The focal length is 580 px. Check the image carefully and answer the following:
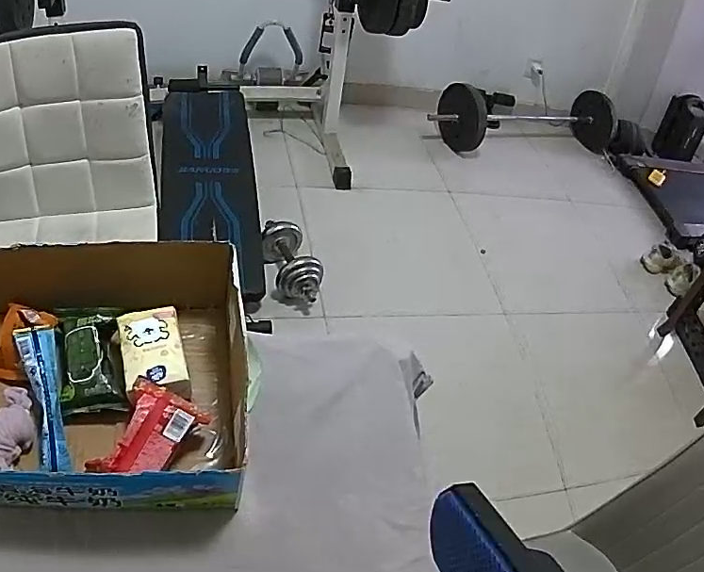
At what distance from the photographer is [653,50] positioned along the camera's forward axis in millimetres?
2412

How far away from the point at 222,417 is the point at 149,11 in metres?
1.825

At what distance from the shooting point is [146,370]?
52.2 cm

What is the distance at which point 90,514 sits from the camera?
1.527 ft

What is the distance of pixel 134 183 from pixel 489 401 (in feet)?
3.465

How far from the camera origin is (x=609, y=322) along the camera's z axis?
1858 millimetres

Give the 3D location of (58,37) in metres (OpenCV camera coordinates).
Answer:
(-0.510, -0.475, 0.904)

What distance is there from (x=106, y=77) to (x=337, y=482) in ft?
2.792

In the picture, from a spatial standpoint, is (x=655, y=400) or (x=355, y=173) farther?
(x=355, y=173)

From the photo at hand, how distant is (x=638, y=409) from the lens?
1.634 m

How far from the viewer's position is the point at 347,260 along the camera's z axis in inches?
70.21

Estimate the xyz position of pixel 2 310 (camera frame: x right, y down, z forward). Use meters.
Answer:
(-0.392, 0.025, 0.571)

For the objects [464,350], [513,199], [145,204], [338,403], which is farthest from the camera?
[513,199]

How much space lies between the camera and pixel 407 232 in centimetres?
192.7

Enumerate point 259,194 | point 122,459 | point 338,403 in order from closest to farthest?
point 122,459 < point 338,403 < point 259,194

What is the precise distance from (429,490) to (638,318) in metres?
1.657

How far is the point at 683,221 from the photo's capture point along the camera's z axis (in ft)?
7.551

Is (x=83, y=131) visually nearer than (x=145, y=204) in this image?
Yes

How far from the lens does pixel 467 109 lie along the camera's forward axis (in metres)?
2.201

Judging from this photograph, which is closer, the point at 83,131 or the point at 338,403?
the point at 338,403

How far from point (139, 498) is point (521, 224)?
1.888m

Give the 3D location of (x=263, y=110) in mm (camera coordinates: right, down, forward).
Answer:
(-338, -720, 2298)

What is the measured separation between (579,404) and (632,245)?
923 mm
